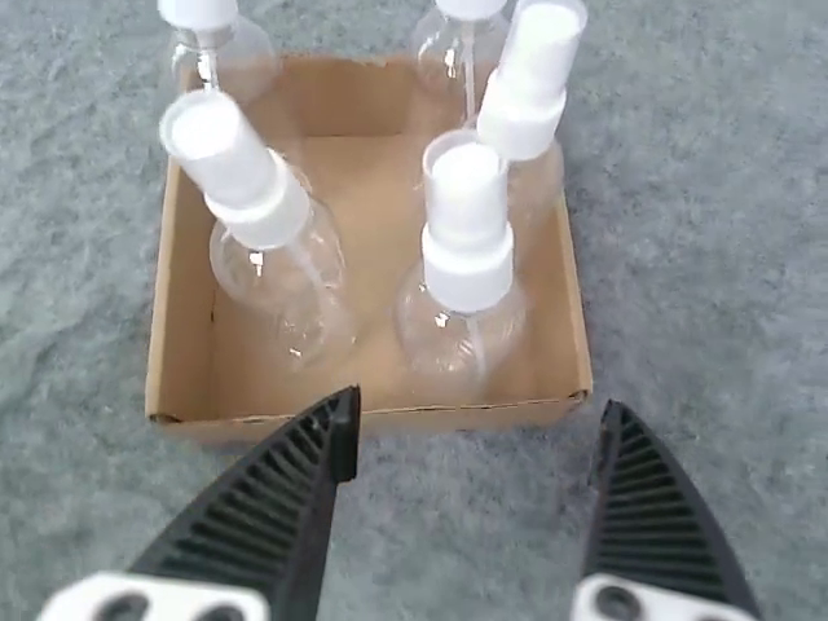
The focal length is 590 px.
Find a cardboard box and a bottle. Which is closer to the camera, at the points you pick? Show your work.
Cardboard box: at (216, 388), depth ≈ 25.7 cm
Bottle: at (277, 261), depth ≈ 17.0 cm
Compare the depths: 17.0 < 25.7
Closer: bottle
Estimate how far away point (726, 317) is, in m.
0.276
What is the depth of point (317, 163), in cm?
30.7
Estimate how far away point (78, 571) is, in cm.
23.0
